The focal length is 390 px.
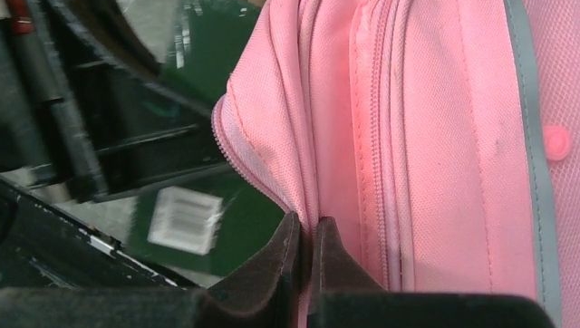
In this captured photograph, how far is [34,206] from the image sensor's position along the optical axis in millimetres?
470

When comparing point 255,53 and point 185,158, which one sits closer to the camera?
point 255,53

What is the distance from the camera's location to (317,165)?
140 mm

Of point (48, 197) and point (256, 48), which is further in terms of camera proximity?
point (48, 197)

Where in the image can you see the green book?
(235, 219)

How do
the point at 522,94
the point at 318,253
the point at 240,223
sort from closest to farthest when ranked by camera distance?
the point at 318,253
the point at 522,94
the point at 240,223

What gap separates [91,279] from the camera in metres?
0.449

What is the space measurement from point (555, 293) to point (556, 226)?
0.023 meters

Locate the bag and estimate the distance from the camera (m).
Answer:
(470, 138), 0.134 m

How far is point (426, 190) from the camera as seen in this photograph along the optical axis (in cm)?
13.4

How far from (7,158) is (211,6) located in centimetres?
12.4

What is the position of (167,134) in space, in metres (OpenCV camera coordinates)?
(-0.061, -0.015, 0.204)

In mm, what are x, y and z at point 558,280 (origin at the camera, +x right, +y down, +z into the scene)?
(94, 41, 128)

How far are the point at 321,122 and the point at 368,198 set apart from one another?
0.106 ft

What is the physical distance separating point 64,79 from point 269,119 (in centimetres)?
10.5

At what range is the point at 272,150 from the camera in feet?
0.443

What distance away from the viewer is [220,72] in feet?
0.673

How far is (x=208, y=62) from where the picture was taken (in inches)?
8.01

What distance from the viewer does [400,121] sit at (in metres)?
0.136
